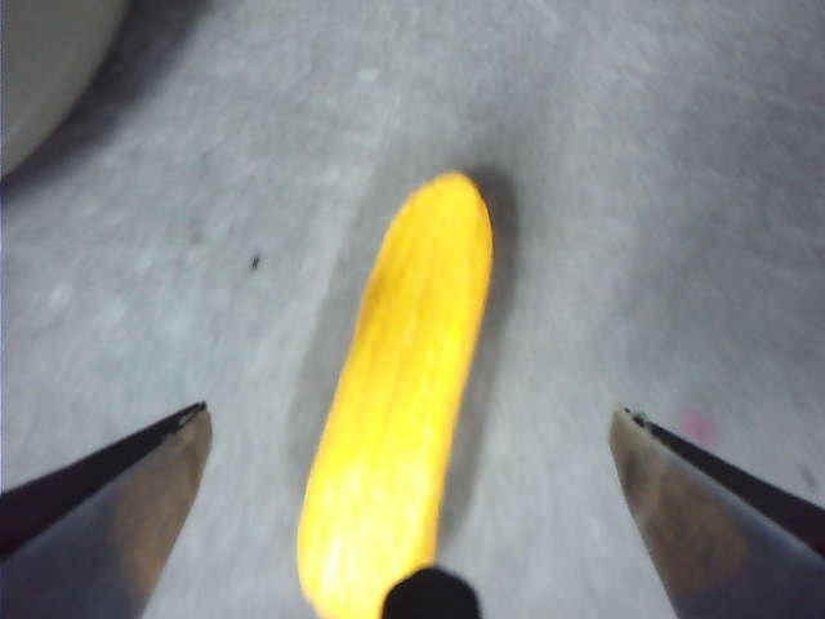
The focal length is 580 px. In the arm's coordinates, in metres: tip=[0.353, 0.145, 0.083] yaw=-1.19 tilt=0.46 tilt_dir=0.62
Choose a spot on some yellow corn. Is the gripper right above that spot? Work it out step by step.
Yellow corn: at (368, 531)
Spot straight below the gripper: (435, 406)
Gap right in the image ≈ -0.020 m
Gap up in the image ≈ -0.036 m
Image right, in the arm's axes = (cos(yaw), sin(yaw)) = (cos(-1.19), sin(-1.19)) = (0.372, -0.928)
Image up, in the arm's axes = (-sin(yaw), cos(yaw)) = (0.928, 0.372)
Move = gap right × image right + gap up × image up = -0.020 × (0.372, -0.928) + (-0.036) × (0.928, 0.372) = (-0.041, 0.005) m
Goal = tip + move = (0.353, 0.145) + (-0.041, 0.005) = (0.312, 0.150) m
Length of the move = √((-0.041)² + 0.005²) = 0.041 m
Lined up (within 0.02 m)? 0.041 ≥ 0.02, so no
